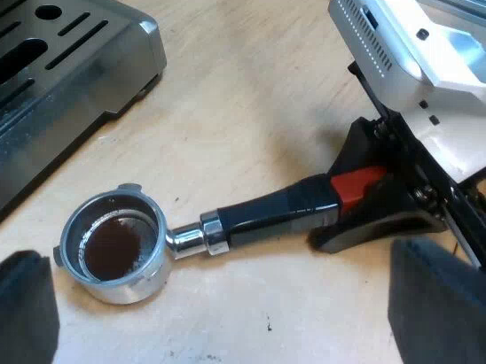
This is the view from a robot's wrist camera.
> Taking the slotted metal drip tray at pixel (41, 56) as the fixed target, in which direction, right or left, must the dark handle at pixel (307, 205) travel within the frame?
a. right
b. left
b. left
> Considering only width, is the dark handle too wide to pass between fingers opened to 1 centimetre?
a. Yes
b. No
a. Yes
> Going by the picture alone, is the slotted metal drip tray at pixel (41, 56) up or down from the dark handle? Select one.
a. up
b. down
a. up
